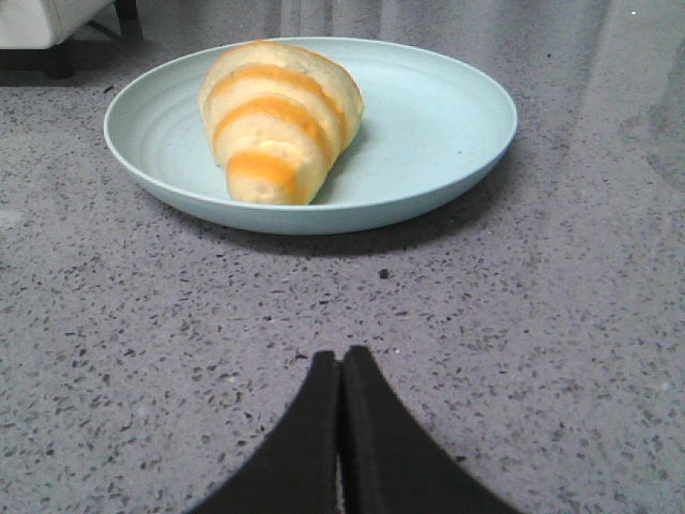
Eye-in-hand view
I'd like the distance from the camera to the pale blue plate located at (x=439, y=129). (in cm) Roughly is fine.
29
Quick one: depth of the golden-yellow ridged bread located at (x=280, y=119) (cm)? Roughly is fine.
22
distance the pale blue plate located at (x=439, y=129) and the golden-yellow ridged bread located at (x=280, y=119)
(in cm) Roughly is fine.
11
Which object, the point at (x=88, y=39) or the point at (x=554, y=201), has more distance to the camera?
point at (x=88, y=39)
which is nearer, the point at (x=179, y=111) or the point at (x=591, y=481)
point at (x=591, y=481)
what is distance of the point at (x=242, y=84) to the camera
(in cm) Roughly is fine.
24
